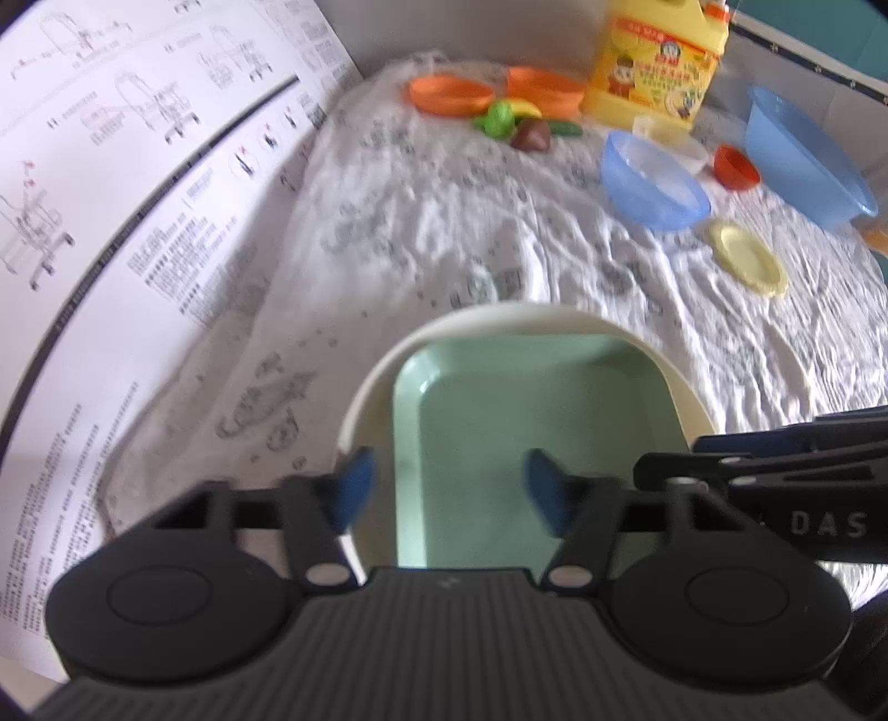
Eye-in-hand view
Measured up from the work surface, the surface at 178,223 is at 2.6 centimeters.
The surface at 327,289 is 0.0 centimeters above the work surface.
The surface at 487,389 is 1.7 centimeters above the work surface.
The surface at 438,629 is 12.9 centimeters above the work surface.
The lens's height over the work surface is 19.1 centimeters.
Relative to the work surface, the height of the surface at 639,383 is 1.8 centimeters.
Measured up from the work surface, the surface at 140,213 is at 4.9 centimeters.
